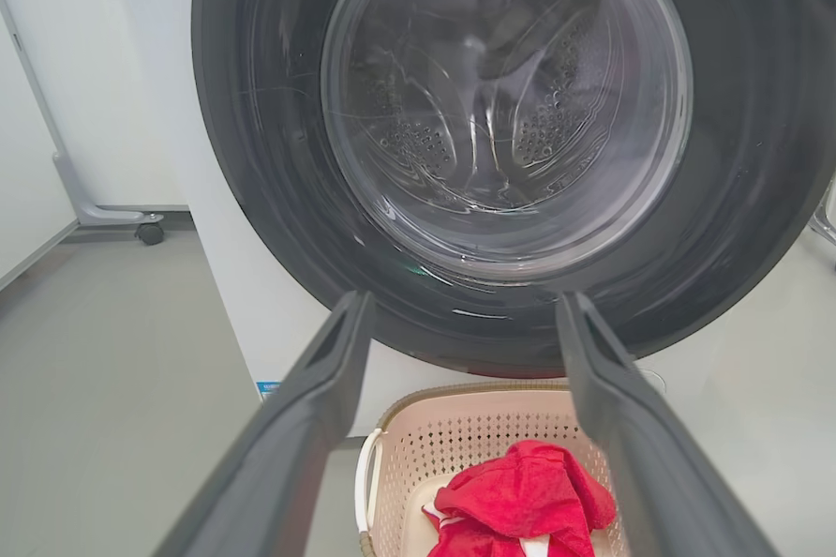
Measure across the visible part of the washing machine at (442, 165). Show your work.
Physical size ≈ 52.6 cm
Edge pixels: (175, 165), (835, 165)
Size in pixels = 835 - 175 = 660 px
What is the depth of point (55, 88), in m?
0.932
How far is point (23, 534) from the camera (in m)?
0.499
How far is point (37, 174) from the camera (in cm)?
92.5
